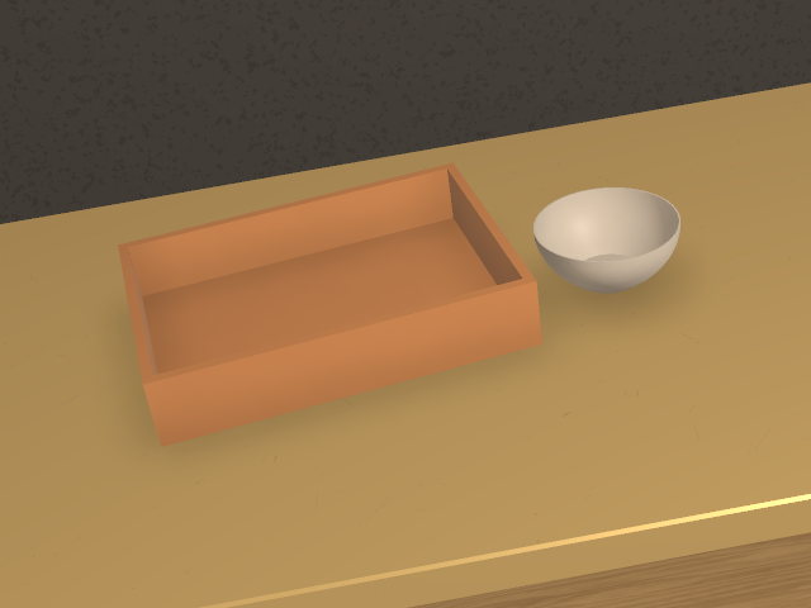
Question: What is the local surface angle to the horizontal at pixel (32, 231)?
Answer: Approximately 0°

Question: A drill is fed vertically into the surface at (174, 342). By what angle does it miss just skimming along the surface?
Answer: Approximately 90°

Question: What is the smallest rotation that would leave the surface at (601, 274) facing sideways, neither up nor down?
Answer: Approximately 16°

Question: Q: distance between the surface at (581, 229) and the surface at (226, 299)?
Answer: Approximately 11 in

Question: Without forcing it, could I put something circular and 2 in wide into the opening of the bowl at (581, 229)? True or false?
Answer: True

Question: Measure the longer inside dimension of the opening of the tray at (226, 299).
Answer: Approximately 10 in

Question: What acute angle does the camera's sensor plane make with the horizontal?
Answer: Approximately 57°

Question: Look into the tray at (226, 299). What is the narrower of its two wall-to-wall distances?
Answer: Approximately 7 in

